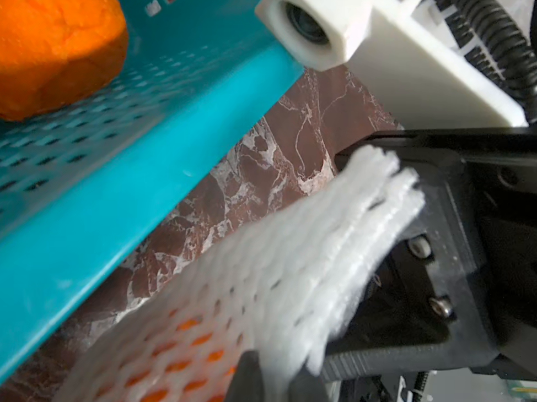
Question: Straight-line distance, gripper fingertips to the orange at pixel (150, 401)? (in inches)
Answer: ~1.2 in

